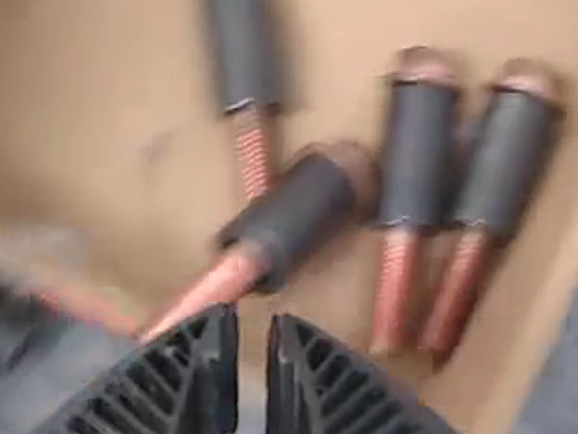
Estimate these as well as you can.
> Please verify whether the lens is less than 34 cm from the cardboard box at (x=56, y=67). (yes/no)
Yes.
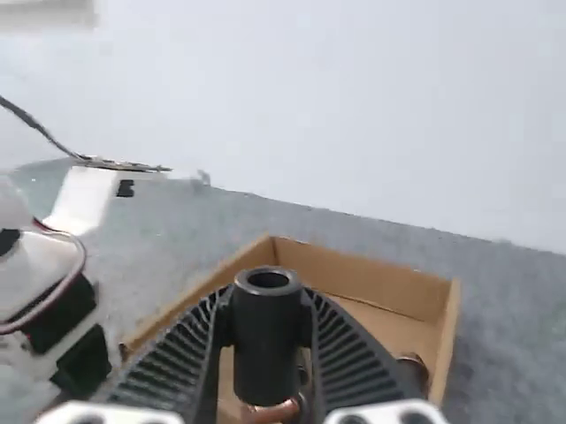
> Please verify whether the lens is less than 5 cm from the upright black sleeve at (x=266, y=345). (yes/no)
No.
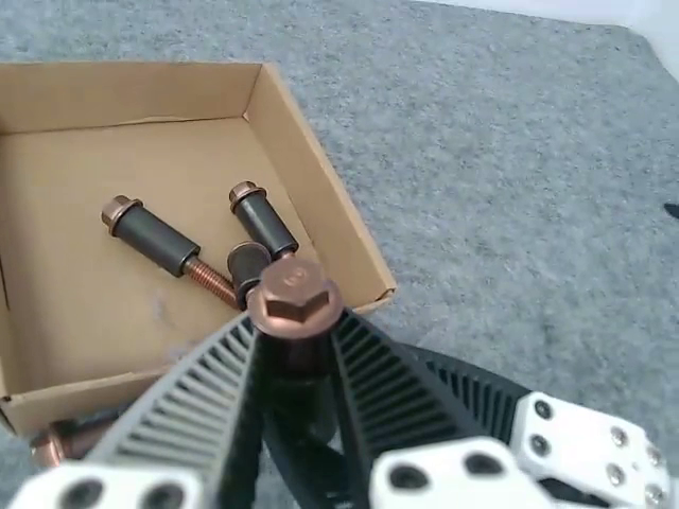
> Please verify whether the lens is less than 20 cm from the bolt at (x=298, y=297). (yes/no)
Yes.
